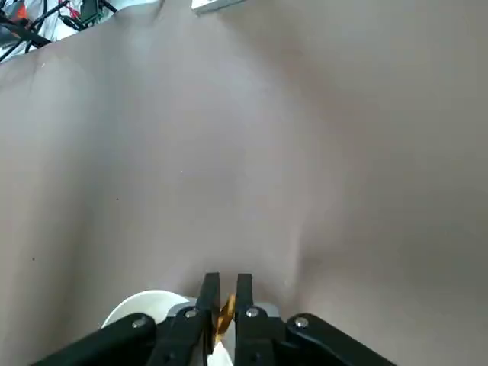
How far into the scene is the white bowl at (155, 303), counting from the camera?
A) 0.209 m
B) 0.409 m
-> A)
